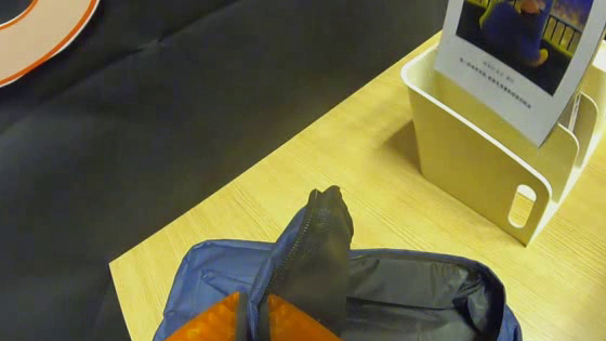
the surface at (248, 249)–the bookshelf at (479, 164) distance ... 12 in
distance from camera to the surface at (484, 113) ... 17 in
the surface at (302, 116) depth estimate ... 25 in
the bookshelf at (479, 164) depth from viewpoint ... 15 in
